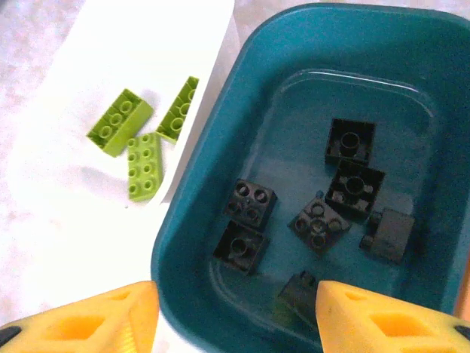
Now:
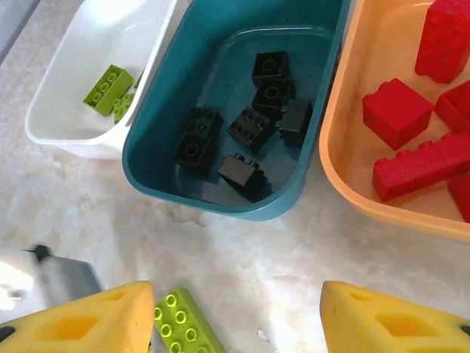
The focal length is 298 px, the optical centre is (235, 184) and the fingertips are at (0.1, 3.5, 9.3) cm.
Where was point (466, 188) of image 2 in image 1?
out of view
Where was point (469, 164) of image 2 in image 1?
out of view
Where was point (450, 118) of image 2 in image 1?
out of view
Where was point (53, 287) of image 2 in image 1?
out of view
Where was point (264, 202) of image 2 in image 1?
out of view
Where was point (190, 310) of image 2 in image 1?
out of view
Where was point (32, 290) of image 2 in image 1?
out of view
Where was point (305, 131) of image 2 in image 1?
[403, 259]
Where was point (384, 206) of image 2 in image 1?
out of view
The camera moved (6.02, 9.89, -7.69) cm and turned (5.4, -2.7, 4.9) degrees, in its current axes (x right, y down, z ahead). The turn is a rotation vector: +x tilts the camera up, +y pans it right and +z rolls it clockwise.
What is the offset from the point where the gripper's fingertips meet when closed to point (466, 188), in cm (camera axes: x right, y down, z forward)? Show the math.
In image 1: out of view, so can't triangulate
Estimated depth ≈ 20.3 cm
Right of the camera ≈ 16.0 cm
Down from the camera ≈ 0.3 cm
Offset = (right, down, depth) - fingertips = (16.0, 0.3, 20.3) - (0.1, 3.5, 9.3) = (15.9, -3.2, 11.0) cm
Would closing now pinch that exact spot? no
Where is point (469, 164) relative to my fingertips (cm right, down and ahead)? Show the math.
In image 1: out of view, so can't triangulate
Estimated depth ≈ 20.0 cm
Right of the camera ≈ 16.0 cm
Down from the camera ≈ -1.4 cm
Offset = (right, down, depth) - fingertips = (16.0, -1.4, 20.0) - (0.1, 3.5, 9.3) = (15.9, -4.9, 10.7) cm
Would closing now pinch that exact spot? no
